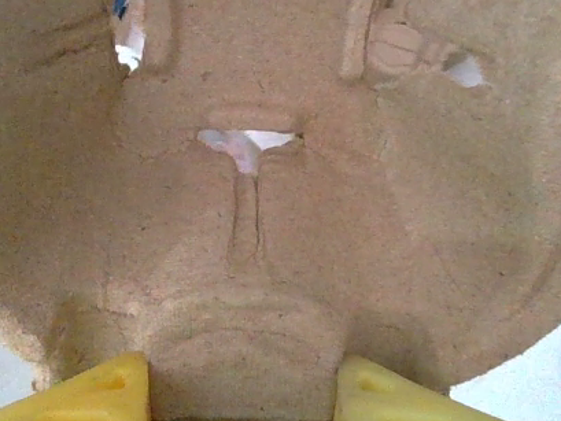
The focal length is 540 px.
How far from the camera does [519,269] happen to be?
8.0 centimetres

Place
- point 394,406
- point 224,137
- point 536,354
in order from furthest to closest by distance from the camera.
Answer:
point 536,354 → point 224,137 → point 394,406

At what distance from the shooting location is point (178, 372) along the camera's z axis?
8.3 centimetres

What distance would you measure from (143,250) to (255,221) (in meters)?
0.020

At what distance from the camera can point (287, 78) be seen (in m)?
0.101

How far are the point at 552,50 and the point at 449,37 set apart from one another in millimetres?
20

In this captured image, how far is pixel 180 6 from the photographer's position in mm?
95

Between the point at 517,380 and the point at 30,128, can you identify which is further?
the point at 517,380

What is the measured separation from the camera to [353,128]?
4.06 inches

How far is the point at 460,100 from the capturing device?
0.278ft

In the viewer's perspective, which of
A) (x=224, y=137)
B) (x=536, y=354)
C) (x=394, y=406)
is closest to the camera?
(x=394, y=406)

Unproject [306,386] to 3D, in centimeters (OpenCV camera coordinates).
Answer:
(0.4, 2.7, 8.5)

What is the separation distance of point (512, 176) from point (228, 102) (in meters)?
0.051

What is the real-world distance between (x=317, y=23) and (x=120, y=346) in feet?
0.219

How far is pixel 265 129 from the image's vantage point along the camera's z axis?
0.341 feet

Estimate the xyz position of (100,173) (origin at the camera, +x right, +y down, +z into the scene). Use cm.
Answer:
(-3.2, -0.7, 9.4)

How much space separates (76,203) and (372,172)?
2.11 inches

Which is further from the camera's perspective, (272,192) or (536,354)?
(536,354)

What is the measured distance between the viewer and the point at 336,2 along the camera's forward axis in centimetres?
9.4

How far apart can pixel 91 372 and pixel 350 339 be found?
1.64 inches

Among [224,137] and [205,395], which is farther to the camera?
[224,137]

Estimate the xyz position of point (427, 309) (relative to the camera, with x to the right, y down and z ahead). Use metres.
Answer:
(0.023, 0.016, 0.089)

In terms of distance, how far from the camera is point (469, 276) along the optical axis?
0.086 m
